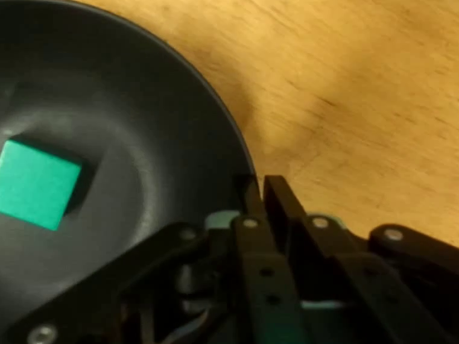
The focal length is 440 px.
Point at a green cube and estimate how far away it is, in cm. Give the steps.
Pixel: (35, 176)
Endpoints: (18, 219), (44, 152)
Size in the image = √((44 - 18)² + (219 - 152)²) = 72 px
True size ≈ 3.3 cm
Depth = focal length × true size / size in the image = 440 × 3.3 / 72 = 20.2 cm
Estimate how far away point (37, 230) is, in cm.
21.1
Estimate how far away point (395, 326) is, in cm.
7.9
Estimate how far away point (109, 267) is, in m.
0.106
